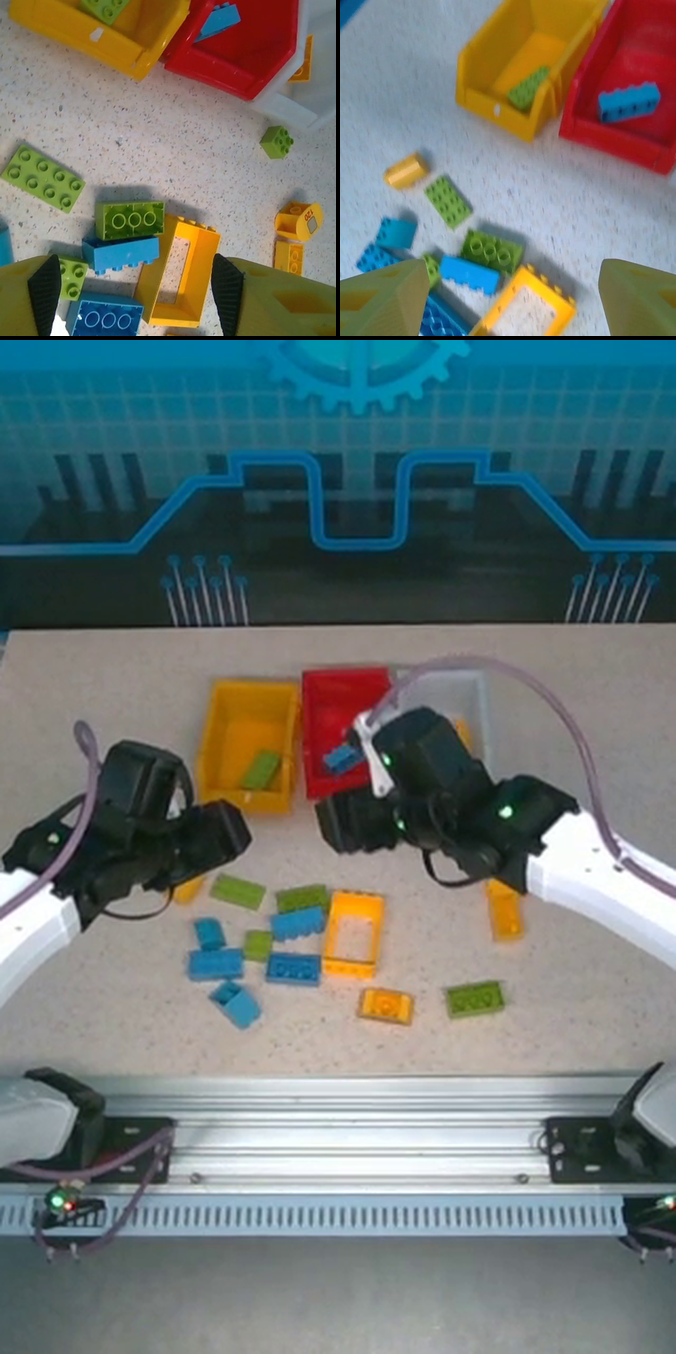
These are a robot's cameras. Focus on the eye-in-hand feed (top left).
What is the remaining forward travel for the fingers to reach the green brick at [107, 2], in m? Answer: 0.222 metres
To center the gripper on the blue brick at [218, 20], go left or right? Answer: right
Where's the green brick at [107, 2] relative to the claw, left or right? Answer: left
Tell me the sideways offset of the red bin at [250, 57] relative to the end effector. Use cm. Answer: 12.7 centimetres to the right
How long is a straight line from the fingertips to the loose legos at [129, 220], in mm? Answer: 176 millimetres
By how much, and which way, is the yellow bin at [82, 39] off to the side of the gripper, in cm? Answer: 4.5 centimetres to the left
